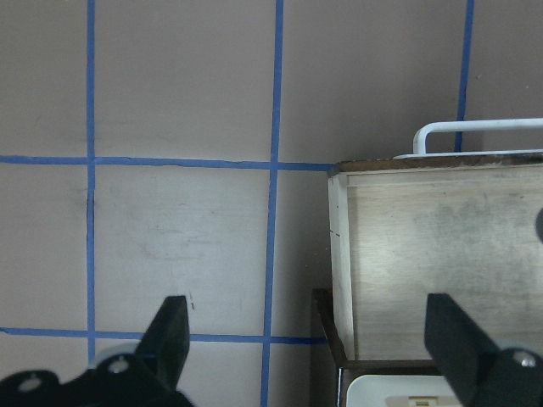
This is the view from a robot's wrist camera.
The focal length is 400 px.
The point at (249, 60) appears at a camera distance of 505 millimetres.
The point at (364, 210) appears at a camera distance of 404 millimetres.
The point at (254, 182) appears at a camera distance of 519 millimetres.
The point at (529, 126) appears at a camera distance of 368 millimetres.
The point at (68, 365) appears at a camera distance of 540 millimetres.
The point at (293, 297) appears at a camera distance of 532 millimetres.
